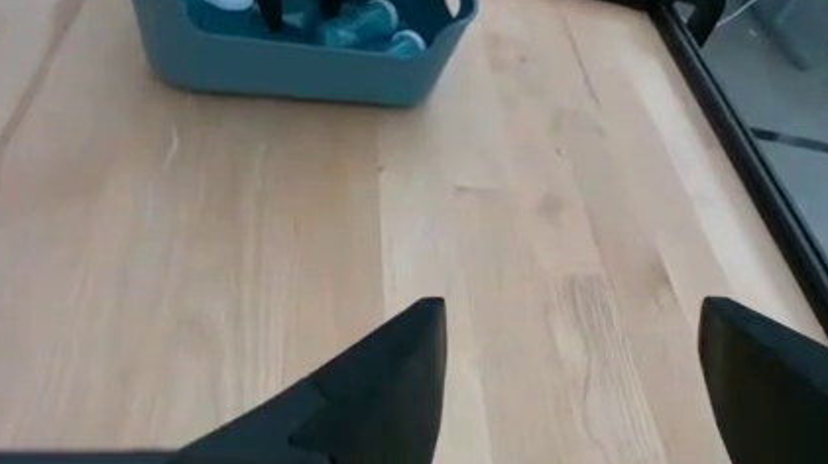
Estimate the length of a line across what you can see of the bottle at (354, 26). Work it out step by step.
Real size: about 6.1 cm
Edges: (319, 39), (397, 12)
Apparent size = sqrt((397 - 319)^2 + (39 - 12)^2) = 83 px
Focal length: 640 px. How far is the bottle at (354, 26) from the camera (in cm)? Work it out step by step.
Depth = focal length * real size / apparent size = 640 * 6.1 / 83 = 47.0 cm
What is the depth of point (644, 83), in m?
0.58
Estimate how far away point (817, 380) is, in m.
0.07
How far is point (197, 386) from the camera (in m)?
0.27
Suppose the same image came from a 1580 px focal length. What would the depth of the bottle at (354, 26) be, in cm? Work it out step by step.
Depth = focal length * real size / apparent size = 1580 * 6.1 / 83 = 116.1 cm
